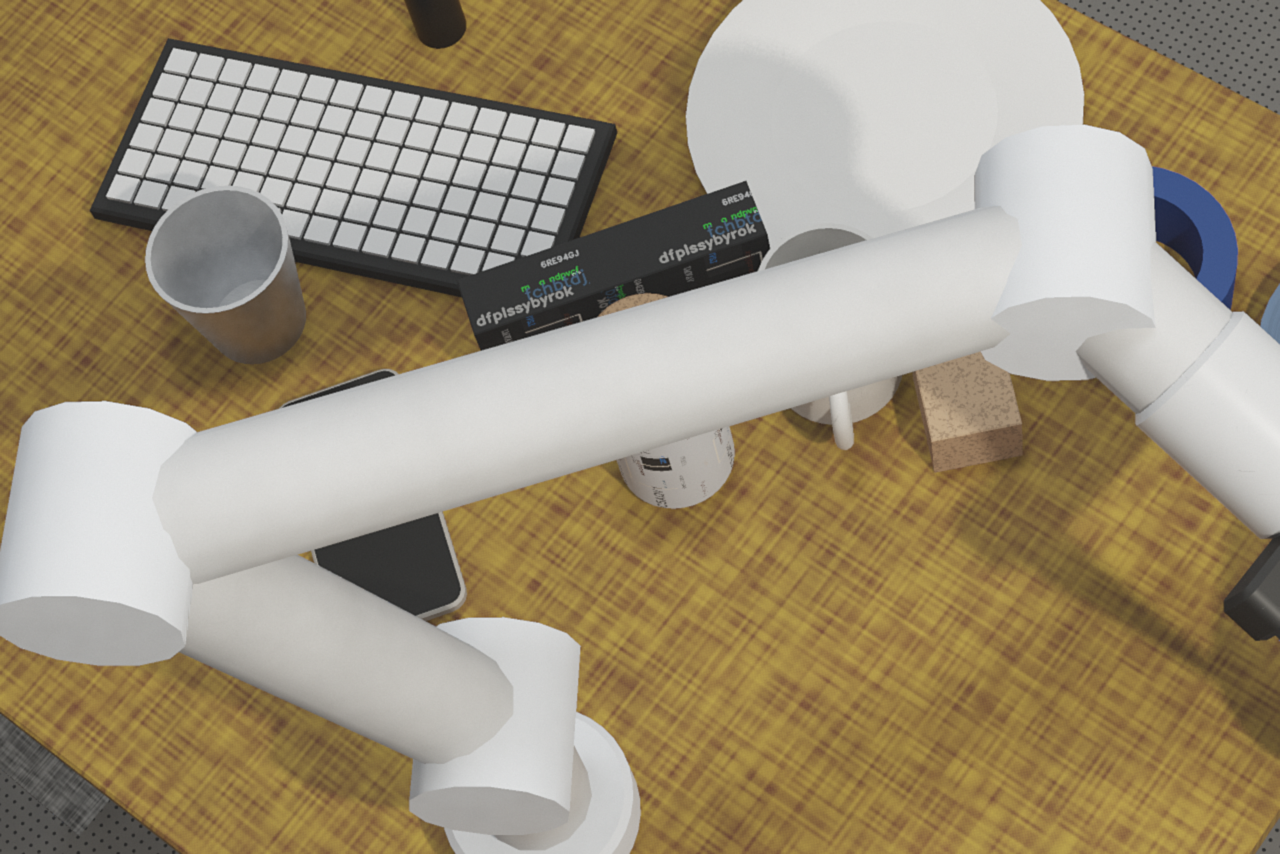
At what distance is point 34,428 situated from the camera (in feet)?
3.326

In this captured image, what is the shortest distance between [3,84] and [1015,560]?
0.720 metres

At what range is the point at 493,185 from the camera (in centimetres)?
150.1

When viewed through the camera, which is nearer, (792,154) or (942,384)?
(942,384)

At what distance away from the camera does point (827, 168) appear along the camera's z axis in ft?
4.883

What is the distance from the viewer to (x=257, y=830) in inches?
53.56

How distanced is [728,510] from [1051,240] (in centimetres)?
39.2

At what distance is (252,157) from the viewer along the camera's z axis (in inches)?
60.43

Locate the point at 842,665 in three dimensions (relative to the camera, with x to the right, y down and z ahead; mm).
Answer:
(109, 129, 1354)

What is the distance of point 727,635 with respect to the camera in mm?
1371

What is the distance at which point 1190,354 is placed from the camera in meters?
1.060

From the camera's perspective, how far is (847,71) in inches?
59.70

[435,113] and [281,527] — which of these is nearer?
[281,527]

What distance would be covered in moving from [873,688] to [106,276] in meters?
0.540

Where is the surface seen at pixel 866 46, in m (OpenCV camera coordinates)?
(0.137, -0.231, 1.522)

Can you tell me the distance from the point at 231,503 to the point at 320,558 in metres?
0.418
